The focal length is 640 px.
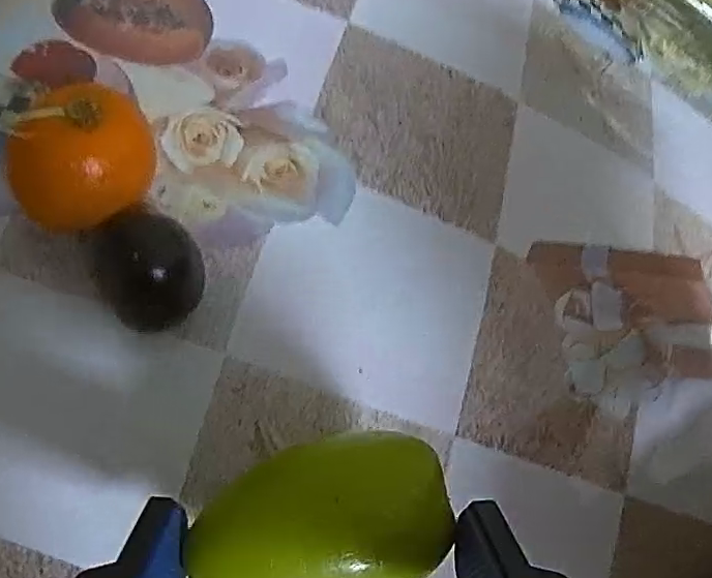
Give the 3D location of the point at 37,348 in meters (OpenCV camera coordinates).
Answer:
(-0.077, 0.014, 0.140)

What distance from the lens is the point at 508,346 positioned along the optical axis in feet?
0.608

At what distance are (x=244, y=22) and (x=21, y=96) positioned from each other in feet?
0.243

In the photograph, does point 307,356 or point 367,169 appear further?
point 367,169

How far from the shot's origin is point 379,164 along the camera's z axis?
0.189 m

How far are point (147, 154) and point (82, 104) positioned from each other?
0.020m

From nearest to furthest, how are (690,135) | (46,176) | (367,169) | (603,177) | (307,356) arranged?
(46,176) → (307,356) → (367,169) → (603,177) → (690,135)

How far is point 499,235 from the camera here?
0.196 metres

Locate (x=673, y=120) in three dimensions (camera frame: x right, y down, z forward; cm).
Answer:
(14.2, -7.8, 25.4)

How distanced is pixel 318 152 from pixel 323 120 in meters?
0.012

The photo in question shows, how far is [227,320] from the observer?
6.26 inches

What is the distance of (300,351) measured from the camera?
0.535ft

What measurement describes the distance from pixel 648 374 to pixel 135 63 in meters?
0.194

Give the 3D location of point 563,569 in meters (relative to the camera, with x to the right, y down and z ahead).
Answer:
(0.063, 0.082, 0.169)

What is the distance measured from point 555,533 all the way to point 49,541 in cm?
13.9

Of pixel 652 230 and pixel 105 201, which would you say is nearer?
pixel 105 201

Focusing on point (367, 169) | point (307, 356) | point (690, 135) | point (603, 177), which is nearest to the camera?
point (307, 356)

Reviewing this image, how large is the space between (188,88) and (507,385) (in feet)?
0.418

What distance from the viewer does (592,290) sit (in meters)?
0.204

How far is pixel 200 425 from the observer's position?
0.148 metres

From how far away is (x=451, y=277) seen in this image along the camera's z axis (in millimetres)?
186

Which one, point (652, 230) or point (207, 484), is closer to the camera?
point (207, 484)

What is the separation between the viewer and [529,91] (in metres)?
0.223
